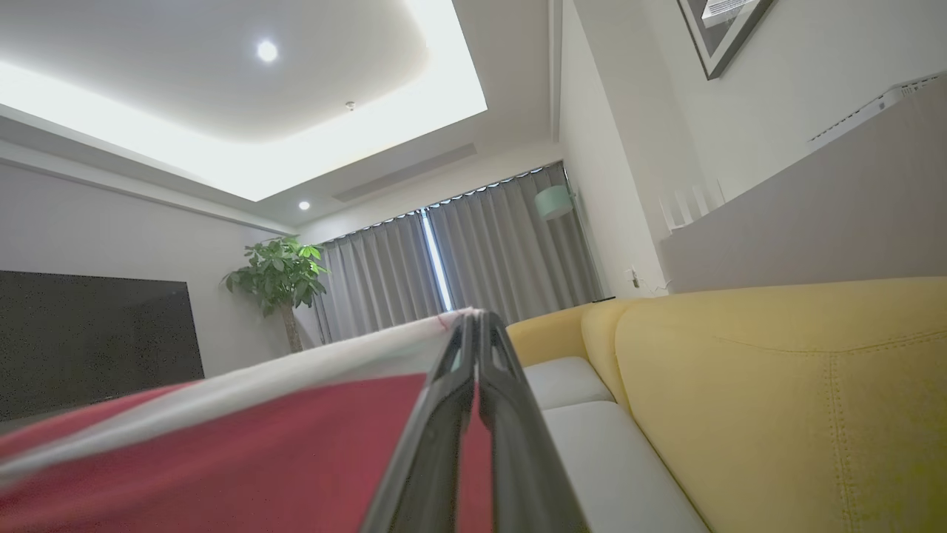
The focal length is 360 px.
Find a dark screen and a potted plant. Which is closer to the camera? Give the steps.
Dark screen: pixel (97, 340), depth: about 195.2 cm
Potted plant: pixel (277, 277), depth: about 309.0 cm
Depths: 195.2 < 309.0
Closer: dark screen
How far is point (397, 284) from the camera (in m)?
3.857
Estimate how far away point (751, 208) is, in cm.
85.4
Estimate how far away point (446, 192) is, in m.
3.782
